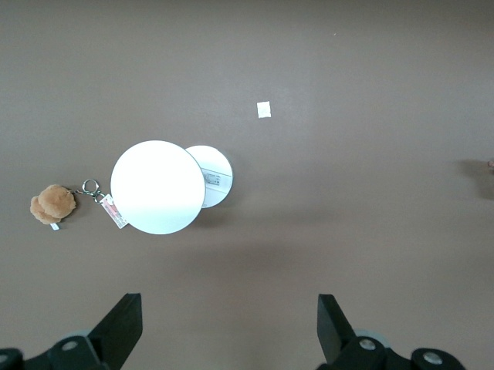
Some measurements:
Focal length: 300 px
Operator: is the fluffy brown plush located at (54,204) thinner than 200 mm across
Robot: yes
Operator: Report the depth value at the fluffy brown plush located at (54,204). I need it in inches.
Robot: 21.9 in
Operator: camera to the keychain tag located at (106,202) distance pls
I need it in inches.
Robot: 23.5 in
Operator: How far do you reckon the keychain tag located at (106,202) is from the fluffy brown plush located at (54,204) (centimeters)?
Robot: 9.0 cm
